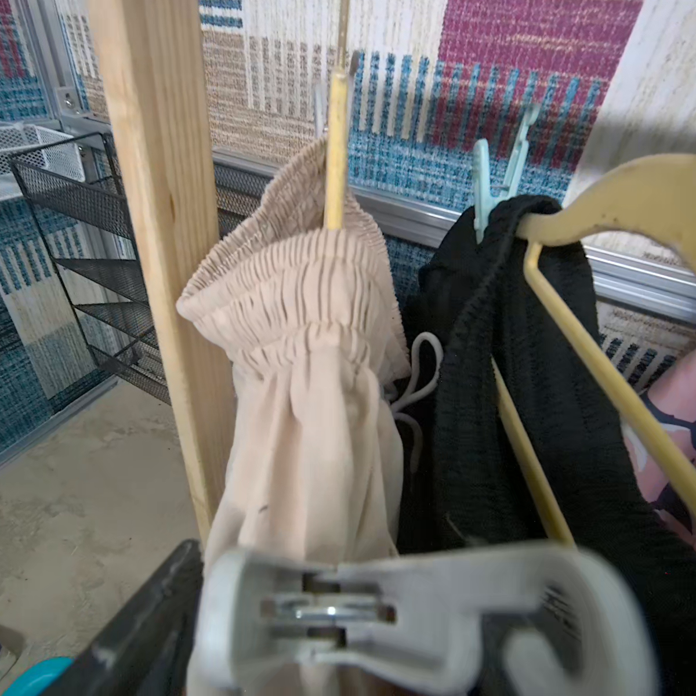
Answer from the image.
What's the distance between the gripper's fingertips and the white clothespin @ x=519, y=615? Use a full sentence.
Measured at the fingertips, my distance to the white clothespin @ x=519, y=615 is 42 mm.

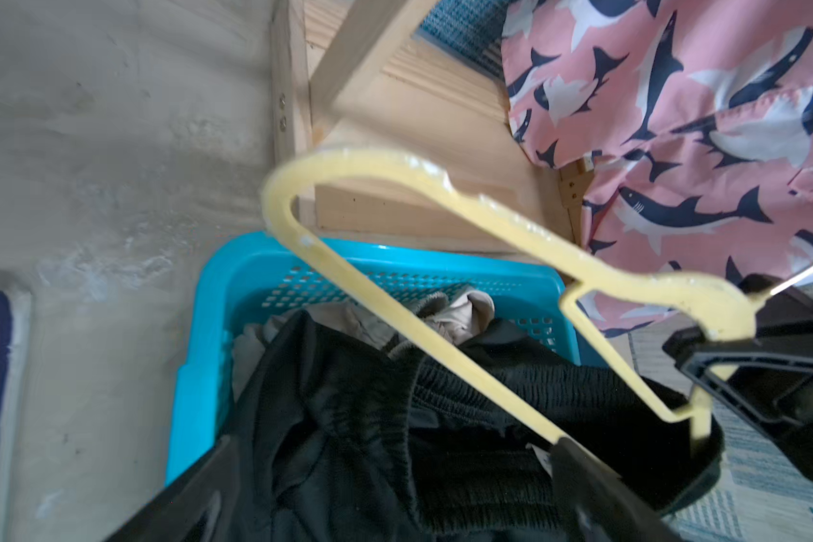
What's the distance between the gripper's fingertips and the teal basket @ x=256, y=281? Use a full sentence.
Measured at the fingertips, my distance to the teal basket @ x=256, y=281 is 125 mm.

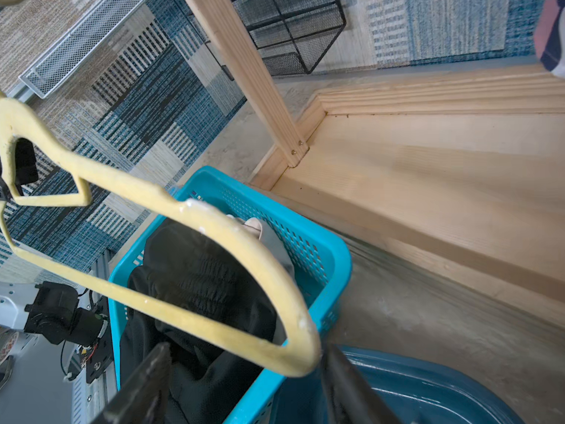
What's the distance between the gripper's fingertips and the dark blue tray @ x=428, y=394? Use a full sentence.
Measured at the fingertips, my distance to the dark blue tray @ x=428, y=394 is 196 mm.

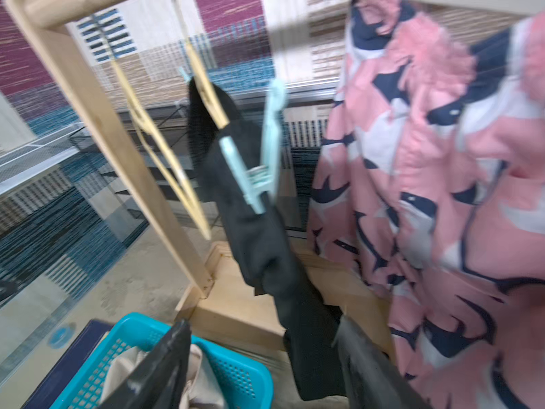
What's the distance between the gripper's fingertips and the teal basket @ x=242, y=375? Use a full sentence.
Measured at the fingertips, my distance to the teal basket @ x=242, y=375 is 362 mm.

